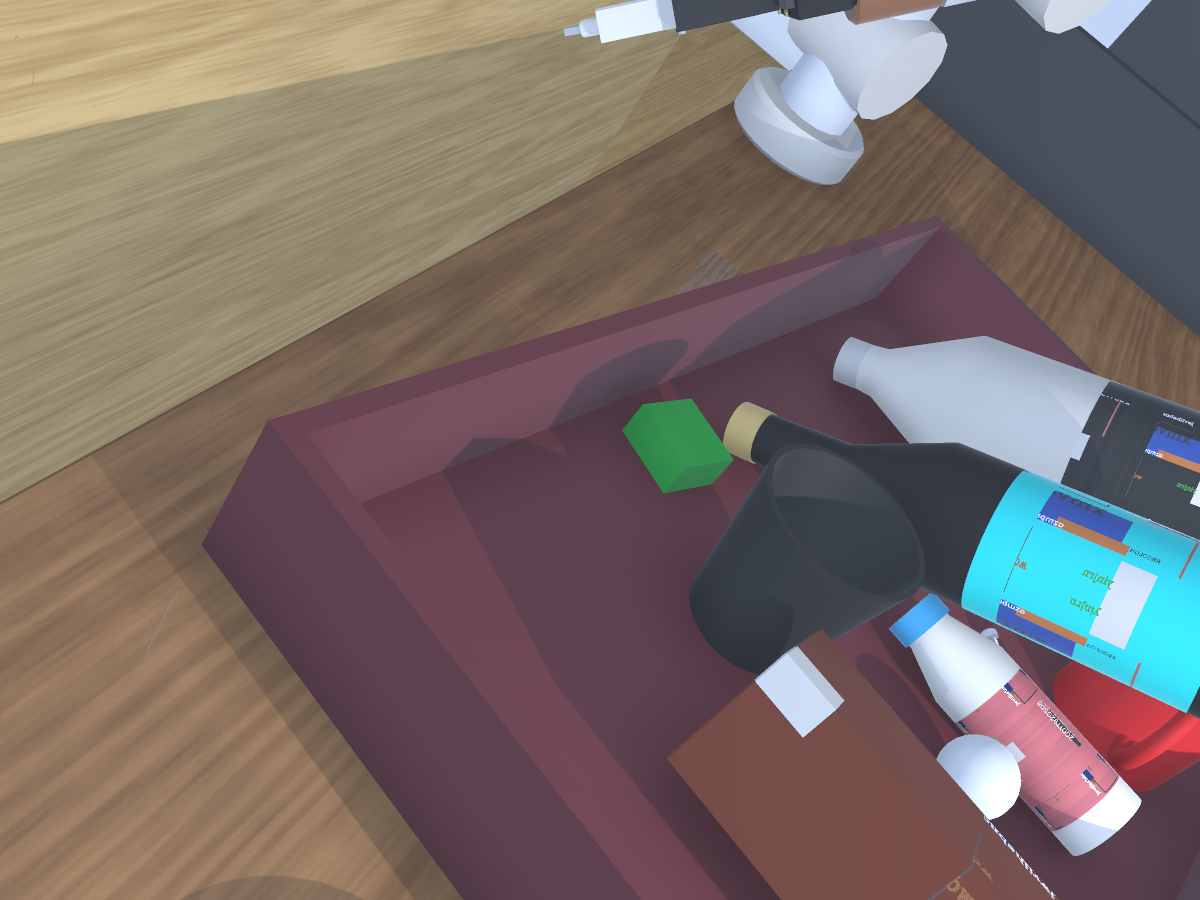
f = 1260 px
Please determine how far apart the cup seen at (x=782, y=582) and the bottle seen at (x=1019, y=725) are. (in inches) Round it.

About 6in.

Is the gap between the camera and the spot at pixel (x=392, y=703) smaller than 10in?

No.

Say whether the bottle seen at (x=1019, y=725) is located less than 10in from the camera that shot this.

No.

Which of these two is further from the camera: the block seen at (x=677, y=445), the cup seen at (x=782, y=582)?

The block.

hey which is further back, the spot at pixel (x=896, y=449) or the spot at pixel (x=696, y=728)

The spot at pixel (x=896, y=449).

Find the distance between the spot at pixel (x=606, y=0) and the camera. (in inches) Round it.

About 44in.

